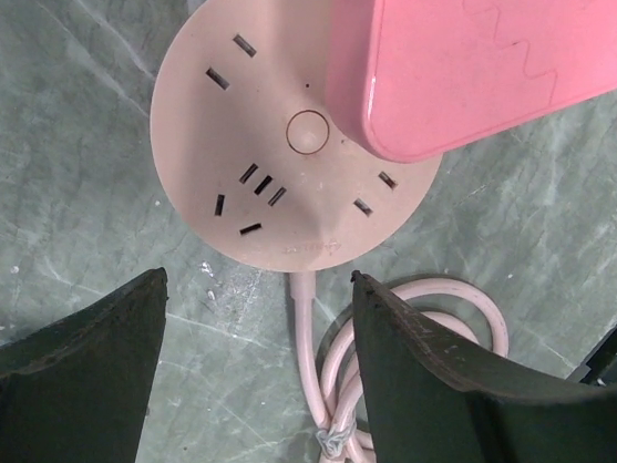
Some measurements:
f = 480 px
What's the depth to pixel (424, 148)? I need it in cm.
about 12.0 centimeters
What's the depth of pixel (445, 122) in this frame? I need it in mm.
about 118 millimeters
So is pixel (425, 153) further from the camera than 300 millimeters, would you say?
nope
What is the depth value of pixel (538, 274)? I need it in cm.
about 24.4 centimeters
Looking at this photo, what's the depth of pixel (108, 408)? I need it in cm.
about 9.7 centimeters
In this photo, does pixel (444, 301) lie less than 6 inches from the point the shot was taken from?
nope
